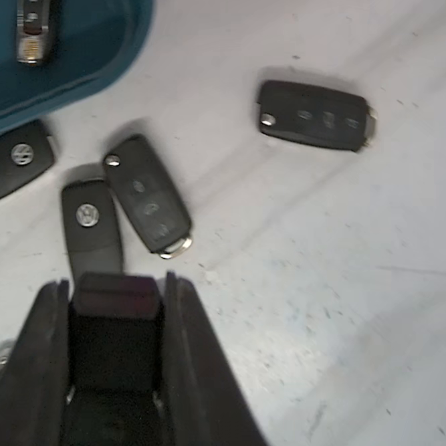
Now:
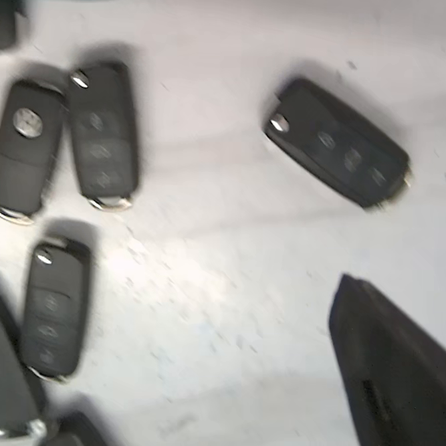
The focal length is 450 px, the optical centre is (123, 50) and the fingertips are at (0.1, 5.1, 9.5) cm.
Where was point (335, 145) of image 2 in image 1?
[312, 115]
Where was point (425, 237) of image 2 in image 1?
[412, 152]
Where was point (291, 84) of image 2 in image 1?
[262, 89]
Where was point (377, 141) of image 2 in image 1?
[338, 98]
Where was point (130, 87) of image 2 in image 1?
[152, 149]
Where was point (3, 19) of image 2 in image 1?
[38, 145]
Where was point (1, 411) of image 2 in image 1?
out of view
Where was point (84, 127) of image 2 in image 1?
[131, 195]
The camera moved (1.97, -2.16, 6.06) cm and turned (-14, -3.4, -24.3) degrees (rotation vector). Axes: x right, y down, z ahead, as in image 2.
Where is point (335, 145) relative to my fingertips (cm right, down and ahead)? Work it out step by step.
In image 1: (312, 115)
Lens distortion: small
Without the rotation = (312, 115) rotated by (14, 3.4, 24.3) degrees = (317, 86)
Disparity in y = 86 − 145 = -59 px
Pixels from centre = 86 − 50 = 36 px
Depth = (focal length × move down − pixels from centre × move ahead) ÷ disparity = (450 × (-2.16) − 36 × 6.06) ÷ (-59) = (-972 − 218.16) ÷ (-59) = -1190.16 ÷ (-59) = 20.2 cm
Right of the camera ≈ 9.5 cm
Down from the camera ≈ 4.0 cm
From the fingertips = (right, down, depth) − fingertips = (9.5, 4.0, 20.2) − (0.1, 5.1, 9.5) = (9.4, -1.1, 10.7) cm
Is that point where the fingertips would close? no
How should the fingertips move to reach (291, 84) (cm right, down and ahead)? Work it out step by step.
In image 1: (262, 89)
Lens distortion: small
Without the rotation = (262, 89) rotated by (14, 3.4, 24.3) degrees = (284, 42)
Disparity in y = 42 − 84 = -42 px
Pixels from centre = 42 − 50 = -8 px
Depth = (focal length × move down − pixels from centre × move ahead) ÷ disparity = (450 × (-2.16) − (-8) × 6.06) ÷ (-42) = (-972 − (-48.48)) ÷ (-42) = -923.52 ÷ (-42) = 22.0 cm
Right of the camera = (x − centre x) × depth ÷ focal length = (291 − 123) × 22.0 ÷ 450 = 8.2 cm
Down from the camera = (y − centre y) × depth ÷ focal length = (84 − 50) × 22.0 ÷ 450 = 1.7 cm
From the fingertips = (right, down, depth) − fingertips = (8.2, 1.7, 22.0) − (0.1, 5.1, 9.5) = (8.1, -3.4, 12.5) cm
Is that point where the fingertips would close? no
